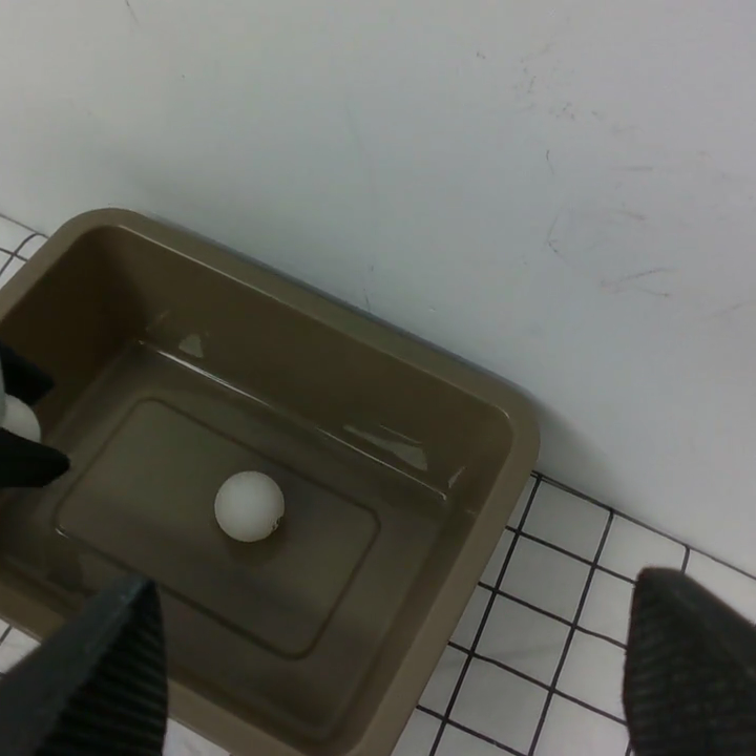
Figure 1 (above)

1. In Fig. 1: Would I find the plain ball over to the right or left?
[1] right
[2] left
2
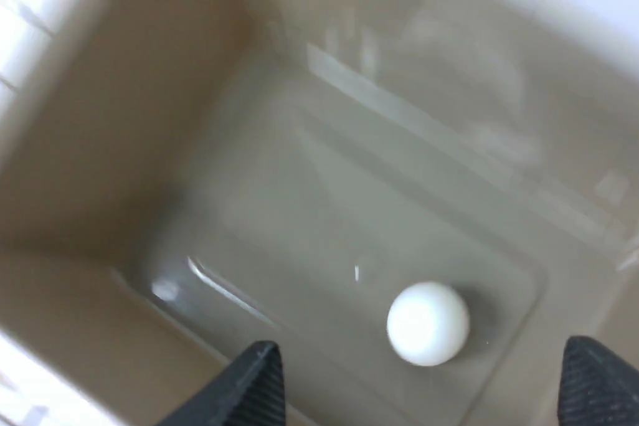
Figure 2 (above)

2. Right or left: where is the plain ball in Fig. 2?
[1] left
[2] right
2
